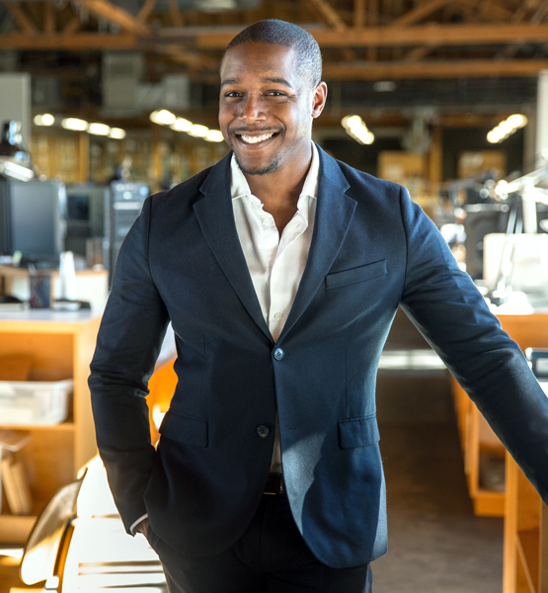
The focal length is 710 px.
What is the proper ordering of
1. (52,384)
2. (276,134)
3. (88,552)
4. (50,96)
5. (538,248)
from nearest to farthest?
(276,134)
(88,552)
(52,384)
(538,248)
(50,96)

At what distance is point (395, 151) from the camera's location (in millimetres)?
21953

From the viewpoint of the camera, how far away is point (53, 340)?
3301mm

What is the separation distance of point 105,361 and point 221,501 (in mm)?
338

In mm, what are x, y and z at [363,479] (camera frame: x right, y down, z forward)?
(158, 322, 1251)

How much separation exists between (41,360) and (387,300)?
246 cm

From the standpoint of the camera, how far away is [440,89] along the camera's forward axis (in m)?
14.5

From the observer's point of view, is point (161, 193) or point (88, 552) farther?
point (88, 552)

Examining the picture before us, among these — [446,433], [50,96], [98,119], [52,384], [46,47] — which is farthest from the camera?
[98,119]

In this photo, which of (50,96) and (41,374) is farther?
(50,96)

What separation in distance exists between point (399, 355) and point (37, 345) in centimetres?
447

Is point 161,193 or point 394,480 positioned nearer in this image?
point 161,193

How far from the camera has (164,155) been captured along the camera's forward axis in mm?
18969

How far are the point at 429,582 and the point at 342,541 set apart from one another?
1814 mm

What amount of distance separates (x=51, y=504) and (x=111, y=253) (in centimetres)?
417

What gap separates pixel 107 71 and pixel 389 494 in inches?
406

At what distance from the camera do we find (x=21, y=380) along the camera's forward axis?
125 inches

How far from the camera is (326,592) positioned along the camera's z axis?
1.19 metres

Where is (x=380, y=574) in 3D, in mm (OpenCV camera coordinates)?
(427, 1113, 2850)

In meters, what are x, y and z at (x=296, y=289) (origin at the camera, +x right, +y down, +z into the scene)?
(0.04, -0.01, 1.22)

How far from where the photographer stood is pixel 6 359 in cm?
325

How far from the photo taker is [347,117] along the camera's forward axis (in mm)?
16844

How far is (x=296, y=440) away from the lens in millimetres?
1193
